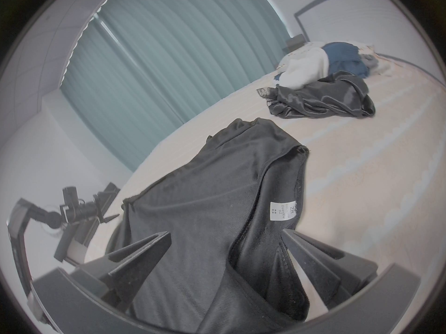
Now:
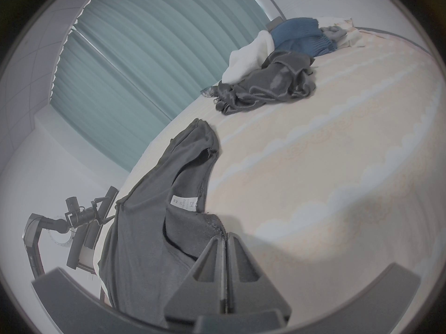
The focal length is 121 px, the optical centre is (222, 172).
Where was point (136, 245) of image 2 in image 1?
[177, 266]
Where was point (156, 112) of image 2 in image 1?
[168, 113]
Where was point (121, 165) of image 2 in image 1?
[123, 162]
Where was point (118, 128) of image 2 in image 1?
[126, 124]
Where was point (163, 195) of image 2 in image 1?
[221, 198]
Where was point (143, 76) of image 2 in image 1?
[161, 74]
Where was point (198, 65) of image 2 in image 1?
[218, 72]
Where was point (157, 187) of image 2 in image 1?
[201, 189]
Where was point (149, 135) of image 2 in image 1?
[157, 135]
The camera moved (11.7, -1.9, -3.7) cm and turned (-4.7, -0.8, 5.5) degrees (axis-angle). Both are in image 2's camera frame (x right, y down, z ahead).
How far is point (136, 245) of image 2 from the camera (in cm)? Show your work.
Match in image 1: (177, 266)
Lens distortion: too large to triangulate
Depth by eye ≈ 17.7 cm
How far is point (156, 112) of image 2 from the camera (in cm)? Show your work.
Match in image 1: (168, 113)
Lens distortion: too large to triangulate
Depth by eye ≈ 140.9 cm
